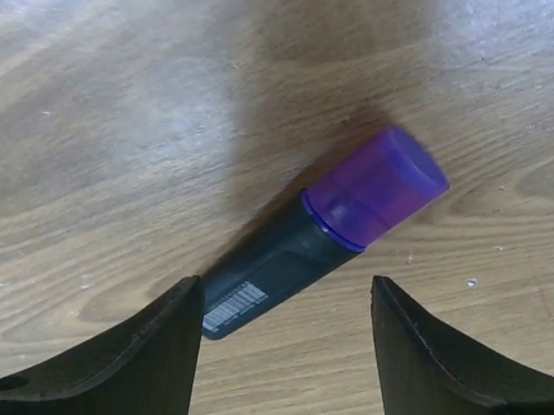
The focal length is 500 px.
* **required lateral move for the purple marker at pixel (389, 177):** right
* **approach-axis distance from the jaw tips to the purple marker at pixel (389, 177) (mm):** 13
